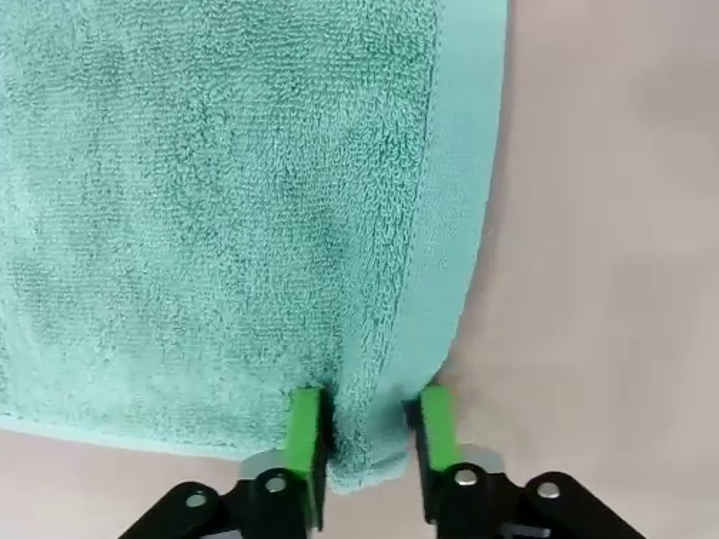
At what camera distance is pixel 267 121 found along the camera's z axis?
12.4cm

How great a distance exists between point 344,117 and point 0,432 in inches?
6.93

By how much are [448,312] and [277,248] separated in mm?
49

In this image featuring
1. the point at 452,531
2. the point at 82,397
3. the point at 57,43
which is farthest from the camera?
the point at 82,397

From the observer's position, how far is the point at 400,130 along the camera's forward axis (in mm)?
124

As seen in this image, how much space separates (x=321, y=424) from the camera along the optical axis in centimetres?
13.8

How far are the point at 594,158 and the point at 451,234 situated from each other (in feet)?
0.157

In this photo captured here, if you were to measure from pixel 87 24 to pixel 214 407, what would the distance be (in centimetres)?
11.7

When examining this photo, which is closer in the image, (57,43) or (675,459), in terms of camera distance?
(57,43)

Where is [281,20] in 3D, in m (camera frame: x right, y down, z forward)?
(-0.019, -0.061, 0.116)

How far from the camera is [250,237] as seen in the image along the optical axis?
0.438ft

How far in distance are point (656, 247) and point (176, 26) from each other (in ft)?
0.492

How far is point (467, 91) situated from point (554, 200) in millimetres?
40

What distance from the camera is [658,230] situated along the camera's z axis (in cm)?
13.9

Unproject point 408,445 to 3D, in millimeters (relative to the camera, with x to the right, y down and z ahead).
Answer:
(15, 54, 151)

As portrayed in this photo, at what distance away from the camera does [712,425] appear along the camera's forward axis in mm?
159

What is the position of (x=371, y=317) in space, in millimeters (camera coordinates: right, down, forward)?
(3, 13, 138)

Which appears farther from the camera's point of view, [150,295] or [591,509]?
[150,295]

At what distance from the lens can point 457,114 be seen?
12.3 cm

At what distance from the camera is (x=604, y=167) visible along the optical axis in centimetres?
13.4

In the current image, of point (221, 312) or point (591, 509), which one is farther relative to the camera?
point (221, 312)

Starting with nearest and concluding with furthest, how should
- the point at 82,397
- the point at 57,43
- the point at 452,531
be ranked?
1. the point at 452,531
2. the point at 57,43
3. the point at 82,397

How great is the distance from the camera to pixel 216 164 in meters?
0.127
